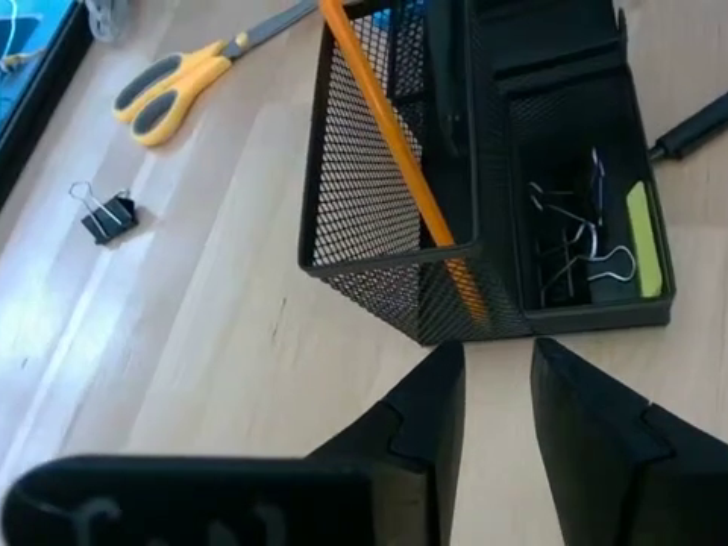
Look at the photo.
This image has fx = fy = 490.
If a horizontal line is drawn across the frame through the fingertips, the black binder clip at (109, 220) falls above it.
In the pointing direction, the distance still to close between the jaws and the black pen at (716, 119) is 12.9 cm.
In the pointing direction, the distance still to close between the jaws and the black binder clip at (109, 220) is 22.5 cm.
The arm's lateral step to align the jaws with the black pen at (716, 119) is 11.1 cm right.
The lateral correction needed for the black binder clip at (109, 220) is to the left.
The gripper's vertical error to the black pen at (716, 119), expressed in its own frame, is 4.8 cm up.
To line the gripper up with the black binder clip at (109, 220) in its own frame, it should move 23.3 cm left and 2.0 cm down.
